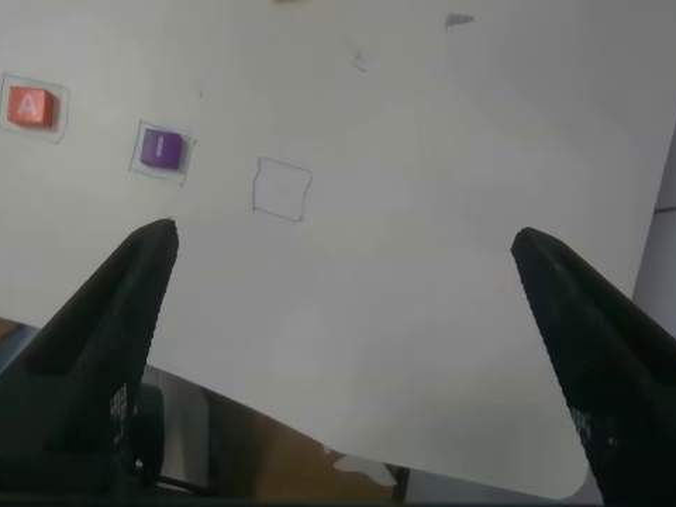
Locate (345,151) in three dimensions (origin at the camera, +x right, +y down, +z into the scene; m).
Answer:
(0.007, -0.095, 0.427)

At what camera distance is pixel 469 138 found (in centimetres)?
44.5

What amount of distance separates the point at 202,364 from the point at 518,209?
33.3 cm

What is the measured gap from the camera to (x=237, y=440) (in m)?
1.067

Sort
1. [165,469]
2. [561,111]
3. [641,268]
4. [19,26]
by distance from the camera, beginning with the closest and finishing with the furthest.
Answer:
[19,26] → [561,111] → [641,268] → [165,469]

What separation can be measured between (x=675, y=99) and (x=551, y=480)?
39.9 cm

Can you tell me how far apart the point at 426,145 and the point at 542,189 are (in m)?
0.124

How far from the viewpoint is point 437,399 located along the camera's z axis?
1.439 ft

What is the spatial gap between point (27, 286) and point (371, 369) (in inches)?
12.46

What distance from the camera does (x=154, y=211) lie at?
0.399 metres

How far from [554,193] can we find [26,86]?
49.6cm

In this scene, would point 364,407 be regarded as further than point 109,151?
Yes

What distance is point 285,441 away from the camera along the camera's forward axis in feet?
3.584

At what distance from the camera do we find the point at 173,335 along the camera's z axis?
0.401 meters

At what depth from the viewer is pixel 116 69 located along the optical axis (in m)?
0.393

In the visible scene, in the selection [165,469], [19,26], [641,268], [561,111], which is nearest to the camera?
[19,26]

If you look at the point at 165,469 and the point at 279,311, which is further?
the point at 165,469

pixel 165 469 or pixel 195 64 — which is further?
pixel 165 469

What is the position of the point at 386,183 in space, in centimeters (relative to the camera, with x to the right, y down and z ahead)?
(4.5, -6.5, 43.3)

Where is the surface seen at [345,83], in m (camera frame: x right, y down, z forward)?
(0.007, -0.157, 0.427)

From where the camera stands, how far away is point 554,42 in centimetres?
45.9

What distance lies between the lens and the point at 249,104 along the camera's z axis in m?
0.413

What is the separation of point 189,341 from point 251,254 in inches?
3.80
